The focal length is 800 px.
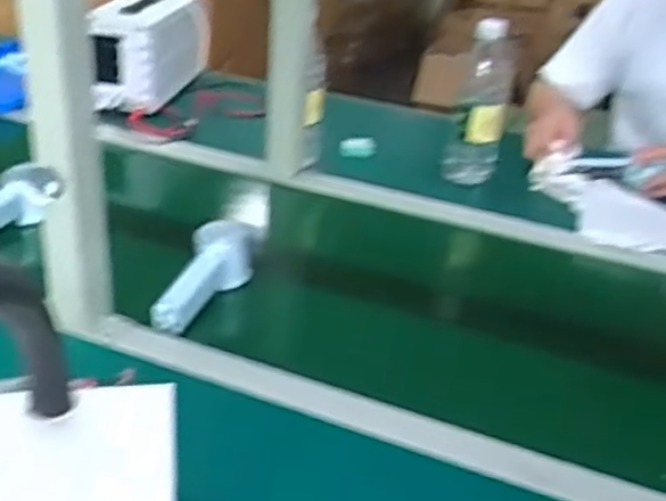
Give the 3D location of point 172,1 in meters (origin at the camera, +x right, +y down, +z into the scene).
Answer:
(-0.291, -0.451, 1.440)

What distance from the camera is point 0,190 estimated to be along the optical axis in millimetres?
921

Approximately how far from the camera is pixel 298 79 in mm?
1095

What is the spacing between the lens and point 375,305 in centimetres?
127.6

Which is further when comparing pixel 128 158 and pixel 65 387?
pixel 128 158

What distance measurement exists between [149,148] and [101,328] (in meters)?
0.514

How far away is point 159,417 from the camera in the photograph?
1.715 feet

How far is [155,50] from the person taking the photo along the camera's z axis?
1.301 m

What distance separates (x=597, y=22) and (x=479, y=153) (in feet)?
1.329

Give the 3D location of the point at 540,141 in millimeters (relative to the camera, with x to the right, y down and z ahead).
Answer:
(314, -165, 1225)

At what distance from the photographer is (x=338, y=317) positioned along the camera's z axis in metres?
1.286

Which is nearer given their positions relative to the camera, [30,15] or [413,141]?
[30,15]

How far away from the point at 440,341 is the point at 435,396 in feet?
0.276

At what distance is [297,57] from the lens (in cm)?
108.8

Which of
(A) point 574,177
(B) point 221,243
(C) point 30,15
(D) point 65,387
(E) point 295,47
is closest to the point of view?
(D) point 65,387

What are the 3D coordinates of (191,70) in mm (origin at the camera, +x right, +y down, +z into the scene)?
(-253, -323, 1423)

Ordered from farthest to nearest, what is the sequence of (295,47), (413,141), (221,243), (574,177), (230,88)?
(230,88), (413,141), (574,177), (295,47), (221,243)

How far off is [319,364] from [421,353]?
0.171 meters

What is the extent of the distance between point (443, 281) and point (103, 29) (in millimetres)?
693

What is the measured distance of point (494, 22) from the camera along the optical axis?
108.9cm

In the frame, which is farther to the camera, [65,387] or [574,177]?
[574,177]

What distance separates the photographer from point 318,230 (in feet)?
4.180

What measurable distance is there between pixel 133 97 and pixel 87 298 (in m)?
0.631
